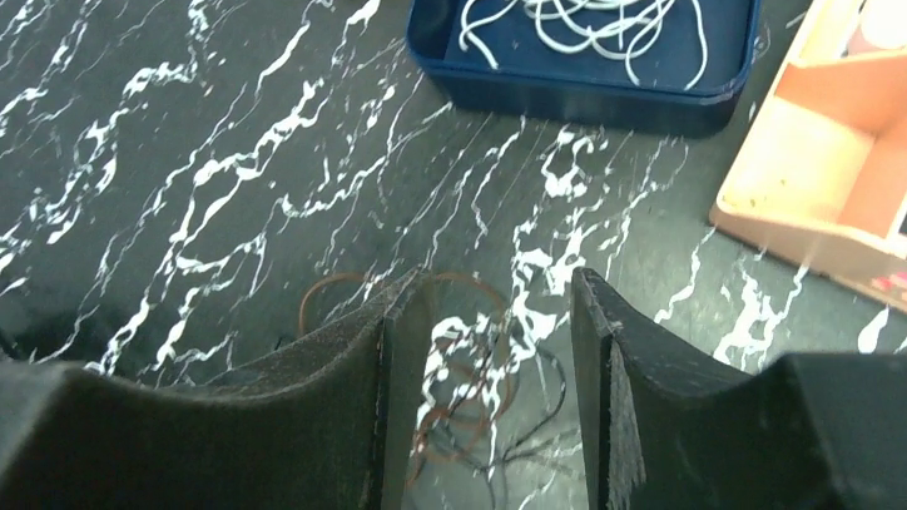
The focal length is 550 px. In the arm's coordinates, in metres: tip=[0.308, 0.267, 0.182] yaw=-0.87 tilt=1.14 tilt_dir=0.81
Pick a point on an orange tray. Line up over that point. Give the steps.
Orange tray: at (878, 118)
Spot straight below the gripper: (582, 317)
Error right in the image ≈ 0.156 m
Error up in the image ≈ 0.092 m
Image right, in the arm's axes = (cos(yaw), sin(yaw)) = (cos(-0.87), sin(-0.87)) = (0.645, -0.764)
Image up, in the arm's axes = (-sin(yaw), cos(yaw)) = (0.764, 0.645)
Move = error right · image right + error up · image up = 0.156 · (0.645, -0.764) + 0.092 · (0.764, 0.645) = (0.171, -0.060) m
New position = tip + move = (0.308, 0.267) + (0.171, -0.060) = (0.479, 0.207) m
Length of the move = √(0.171² + (-0.060)²) = 0.181 m
Lined up before the move (within 0.02 m)? 0.181 ≥ 0.02, so no
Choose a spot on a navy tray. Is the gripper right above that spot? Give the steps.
Navy tray: at (550, 84)
Spot straight below the gripper: (582, 317)
Error right in the image ≈ -0.005 m
Error up in the image ≈ 0.117 m
Image right, in the arm's axes = (cos(yaw), sin(yaw)) = (cos(-0.87), sin(-0.87)) = (0.645, -0.764)
Image up, in the arm's axes = (-sin(yaw), cos(yaw)) = (0.764, 0.645)
Move = error right · image right + error up · image up = -0.005 · (0.645, -0.764) + 0.117 · (0.764, 0.645) = (0.086, 0.079) m
New position = tip + move = (0.308, 0.267) + (0.086, 0.079) = (0.394, 0.346) m
Length of the move = √(0.086² + 0.079²) = 0.117 m
Lined up (within 0.02 m)? 0.117 ≥ 0.02, so no
